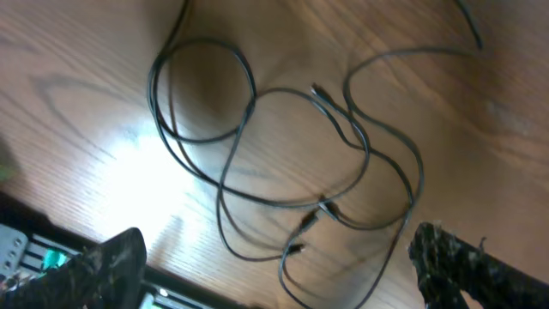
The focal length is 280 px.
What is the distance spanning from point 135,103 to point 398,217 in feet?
1.241

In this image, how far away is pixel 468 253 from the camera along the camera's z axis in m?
0.074

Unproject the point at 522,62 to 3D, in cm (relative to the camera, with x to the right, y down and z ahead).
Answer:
(31.1, -11.3, 34.2)

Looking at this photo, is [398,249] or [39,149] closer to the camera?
[39,149]

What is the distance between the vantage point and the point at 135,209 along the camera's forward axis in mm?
366

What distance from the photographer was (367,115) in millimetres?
350

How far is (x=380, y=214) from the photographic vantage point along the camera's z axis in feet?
1.278

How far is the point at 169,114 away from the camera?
0.335 m

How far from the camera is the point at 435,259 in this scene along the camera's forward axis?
0.083 metres

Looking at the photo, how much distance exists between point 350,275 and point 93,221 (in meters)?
0.371

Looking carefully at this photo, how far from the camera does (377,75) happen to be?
337mm

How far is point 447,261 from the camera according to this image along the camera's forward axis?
7.8cm

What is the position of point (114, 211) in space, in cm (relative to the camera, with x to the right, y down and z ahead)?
(-20.8, 7.7, 36.5)

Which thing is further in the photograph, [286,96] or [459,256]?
[286,96]

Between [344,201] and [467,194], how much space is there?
178 mm

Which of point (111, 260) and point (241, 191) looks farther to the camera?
point (241, 191)

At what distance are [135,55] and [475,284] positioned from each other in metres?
0.352
